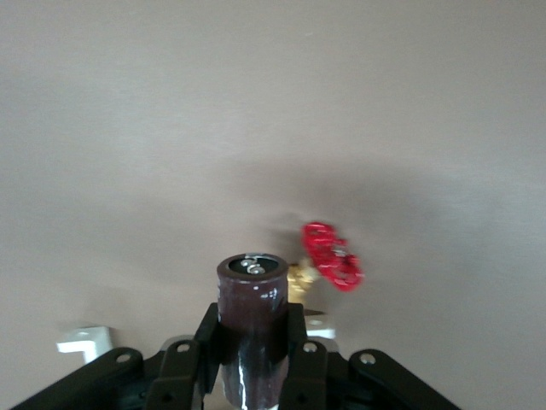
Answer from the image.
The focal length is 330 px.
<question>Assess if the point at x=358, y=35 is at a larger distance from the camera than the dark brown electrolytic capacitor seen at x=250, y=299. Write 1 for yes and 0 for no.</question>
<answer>1</answer>
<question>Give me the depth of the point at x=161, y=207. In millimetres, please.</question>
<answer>Its depth is about 245 mm.</answer>
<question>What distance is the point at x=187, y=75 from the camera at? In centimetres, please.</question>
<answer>About 23.2 cm from the camera.</answer>
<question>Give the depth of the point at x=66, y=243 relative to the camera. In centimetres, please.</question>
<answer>Close to 25.1 cm.</answer>
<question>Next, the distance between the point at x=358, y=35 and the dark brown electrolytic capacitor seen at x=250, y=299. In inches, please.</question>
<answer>Roughly 7.6 in.</answer>
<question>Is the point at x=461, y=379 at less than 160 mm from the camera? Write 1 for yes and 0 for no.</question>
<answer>0</answer>
